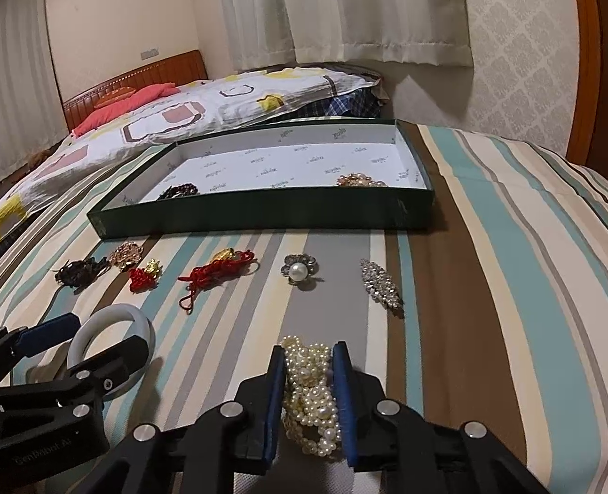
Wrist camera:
Between the point at (406, 320) and the point at (457, 167), the one that comes first in depth is the point at (406, 320).
Along the viewing axis, the point at (470, 156) lies beyond the point at (357, 218) by 117 millimeters.
The distance from the camera to the point at (324, 303) is 160 millimeters.
